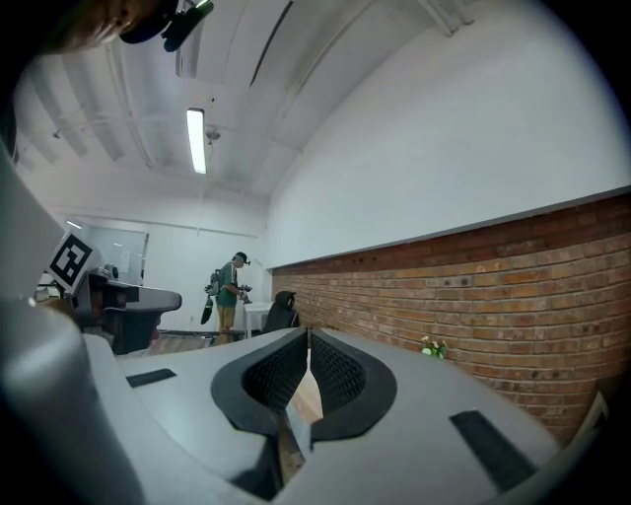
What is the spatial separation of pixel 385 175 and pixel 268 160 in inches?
85.55

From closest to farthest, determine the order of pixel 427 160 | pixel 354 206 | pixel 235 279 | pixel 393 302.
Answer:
1. pixel 427 160
2. pixel 393 302
3. pixel 354 206
4. pixel 235 279

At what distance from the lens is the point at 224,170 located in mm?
2375

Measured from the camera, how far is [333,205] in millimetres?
1215

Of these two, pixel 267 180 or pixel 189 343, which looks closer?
pixel 189 343

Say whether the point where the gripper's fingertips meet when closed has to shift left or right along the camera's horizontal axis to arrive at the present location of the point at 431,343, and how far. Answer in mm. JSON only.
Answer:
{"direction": "right", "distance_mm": 614}

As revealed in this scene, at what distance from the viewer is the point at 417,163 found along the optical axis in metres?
0.609

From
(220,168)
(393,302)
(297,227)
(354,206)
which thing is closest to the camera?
(393,302)

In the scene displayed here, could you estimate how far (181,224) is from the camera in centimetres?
232.7

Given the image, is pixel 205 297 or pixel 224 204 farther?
pixel 224 204

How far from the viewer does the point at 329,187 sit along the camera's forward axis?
4.218 ft

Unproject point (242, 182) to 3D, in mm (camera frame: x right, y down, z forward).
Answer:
(-1483, -1484, 2824)

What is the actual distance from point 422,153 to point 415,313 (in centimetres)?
84.8

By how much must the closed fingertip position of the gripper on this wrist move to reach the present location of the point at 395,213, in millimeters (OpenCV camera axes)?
(453, -264, 617)

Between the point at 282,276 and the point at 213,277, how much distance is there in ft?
3.584

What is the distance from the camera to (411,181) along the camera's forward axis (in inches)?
25.34

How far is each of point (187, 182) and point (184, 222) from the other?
895 mm

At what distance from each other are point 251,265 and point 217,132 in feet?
7.767

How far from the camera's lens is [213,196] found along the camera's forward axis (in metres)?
2.716

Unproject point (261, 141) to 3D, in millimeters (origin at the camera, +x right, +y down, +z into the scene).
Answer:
(-750, -1660, 1859)

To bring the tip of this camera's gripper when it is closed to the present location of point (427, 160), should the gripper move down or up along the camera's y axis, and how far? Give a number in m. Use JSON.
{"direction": "up", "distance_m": 0.514}

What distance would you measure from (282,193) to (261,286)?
186.3 cm

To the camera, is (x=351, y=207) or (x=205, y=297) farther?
(x=205, y=297)

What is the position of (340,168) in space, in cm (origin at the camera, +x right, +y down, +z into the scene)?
(24.5, -73.4, 117.8)

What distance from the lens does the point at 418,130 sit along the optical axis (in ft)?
1.912

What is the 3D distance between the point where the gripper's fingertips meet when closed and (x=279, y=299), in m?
1.391

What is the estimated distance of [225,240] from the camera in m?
2.749
